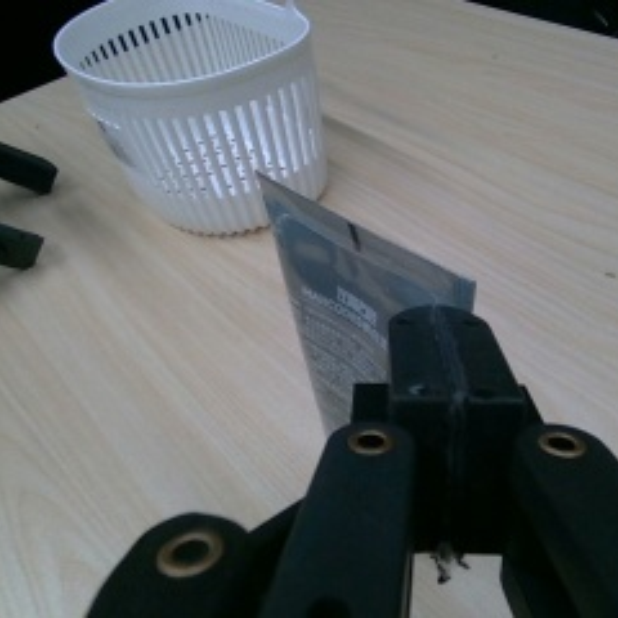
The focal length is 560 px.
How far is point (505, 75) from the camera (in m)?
0.45
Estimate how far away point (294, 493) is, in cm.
22.9
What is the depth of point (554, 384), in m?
0.25
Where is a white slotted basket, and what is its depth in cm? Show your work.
Pixel: (199, 109)
Opposite edges: (93, 117), (320, 117)
Size in pixels = 320 - 93 = 227 px
Actual size ≈ 12.2 cm
Distance from the camera = focal length * actual size / size in pixels = 560 * 12.2 / 227 = 30.1 cm
